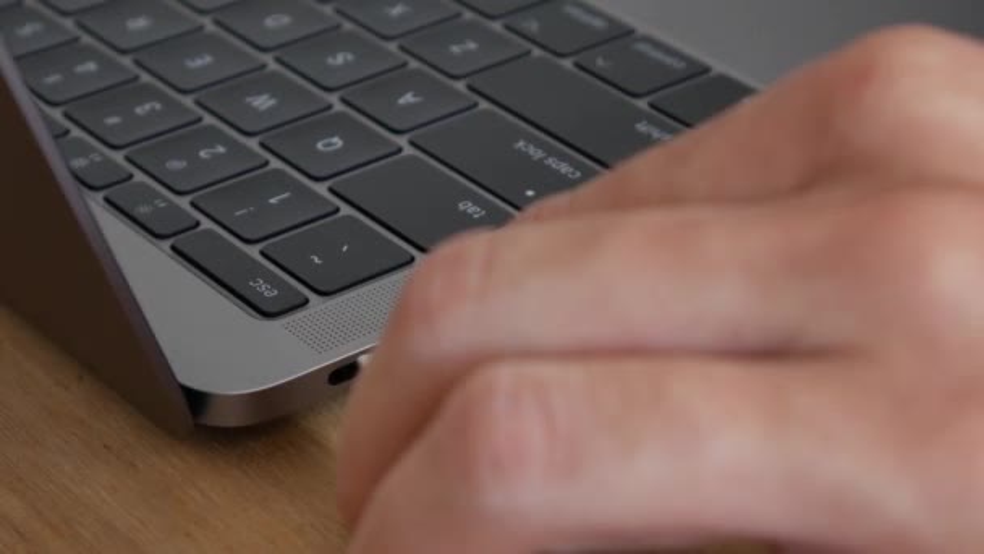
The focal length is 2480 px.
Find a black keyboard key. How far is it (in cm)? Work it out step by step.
Pixel: (575, 109)
Opposite edges: (483, 73), (667, 140)
Span in the image = sqrt((667 - 483)^2 + (140 - 73)^2) = 196 px
True span: about 3.5 cm
Depth = focal length * true span / span in the image = 2480 * 3.5 / 196 = 44.3 cm
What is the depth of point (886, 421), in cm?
25.1
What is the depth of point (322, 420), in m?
0.36
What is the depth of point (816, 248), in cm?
25.6
